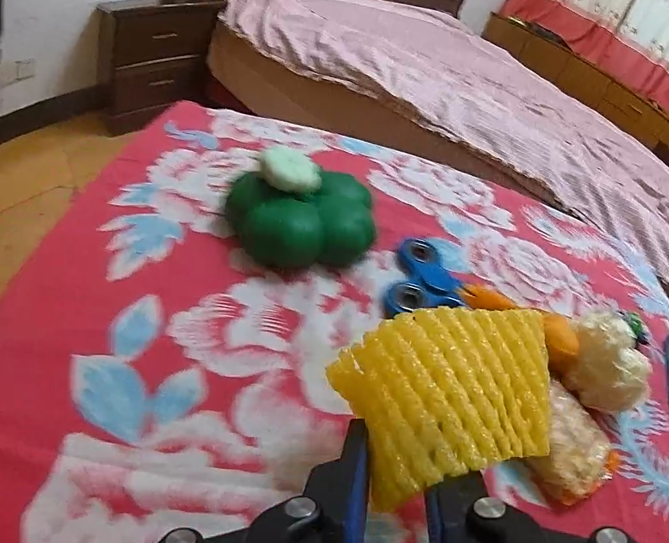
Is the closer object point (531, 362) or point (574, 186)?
point (531, 362)

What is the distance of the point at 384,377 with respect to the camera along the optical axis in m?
0.106

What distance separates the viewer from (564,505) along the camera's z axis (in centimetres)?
14.4

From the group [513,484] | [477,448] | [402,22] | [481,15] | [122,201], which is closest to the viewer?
[477,448]

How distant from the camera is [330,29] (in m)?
1.094

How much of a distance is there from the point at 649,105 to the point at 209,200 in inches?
122.66

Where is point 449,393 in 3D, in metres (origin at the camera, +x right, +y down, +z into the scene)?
(0.030, 0.032, 0.097)

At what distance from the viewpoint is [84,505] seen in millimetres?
109

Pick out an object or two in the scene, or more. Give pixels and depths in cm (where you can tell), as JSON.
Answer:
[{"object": "blue fidget spinner", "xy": [421, 278], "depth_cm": 22.7}, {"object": "green flower-shaped toy", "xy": [299, 214], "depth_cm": 21.3}, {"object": "yellow foam fruit net", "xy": [447, 391]}]

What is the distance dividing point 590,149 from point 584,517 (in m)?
1.145

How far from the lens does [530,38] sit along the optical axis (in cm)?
251.5

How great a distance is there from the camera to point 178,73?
1.319m

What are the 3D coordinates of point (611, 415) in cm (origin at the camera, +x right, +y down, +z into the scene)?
(17.3, 8.7, 19.3)

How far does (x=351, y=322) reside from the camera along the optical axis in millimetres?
202

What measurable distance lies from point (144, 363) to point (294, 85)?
3.467ft

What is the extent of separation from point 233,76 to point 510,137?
97.3 cm

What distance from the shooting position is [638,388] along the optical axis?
16.6cm
